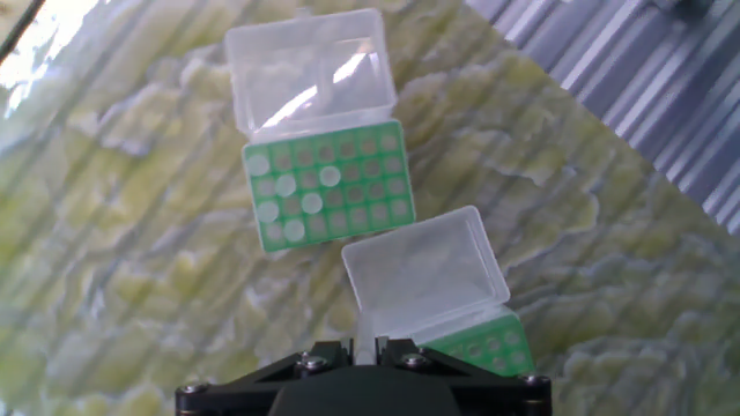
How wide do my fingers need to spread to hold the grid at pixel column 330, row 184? Maybe 8.2cm.
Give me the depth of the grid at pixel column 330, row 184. Maybe 39.7cm.
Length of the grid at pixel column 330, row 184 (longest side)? It measures roughly 12.1cm.
